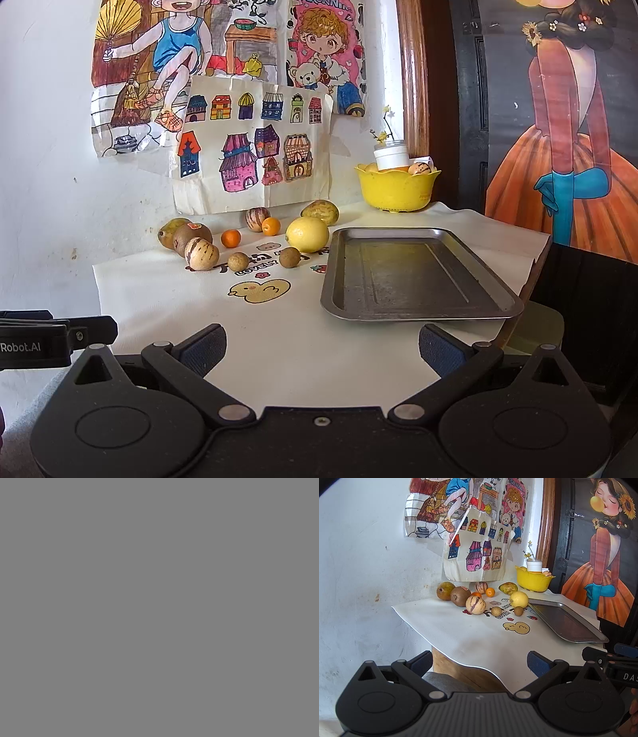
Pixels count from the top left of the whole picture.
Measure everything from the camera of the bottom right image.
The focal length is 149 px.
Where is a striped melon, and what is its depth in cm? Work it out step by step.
Pixel: (475, 604)
Endpoints: (465, 602), (484, 609)
Apparent size = √((484 − 465)² + (609 − 602)²) = 20 px
Actual size ≈ 4.8 cm
Distance = focal length × actual size ÷ apparent size = 149 × 4.8 ÷ 20 = 35.8 cm
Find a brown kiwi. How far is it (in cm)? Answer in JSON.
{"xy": [460, 595], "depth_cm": 36.9}
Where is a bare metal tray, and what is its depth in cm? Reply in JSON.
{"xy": [568, 621], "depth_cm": 41.8}
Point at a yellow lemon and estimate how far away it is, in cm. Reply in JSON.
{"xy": [519, 599], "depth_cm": 42.3}
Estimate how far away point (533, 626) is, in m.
0.356
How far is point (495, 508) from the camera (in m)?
0.478
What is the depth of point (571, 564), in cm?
83.6
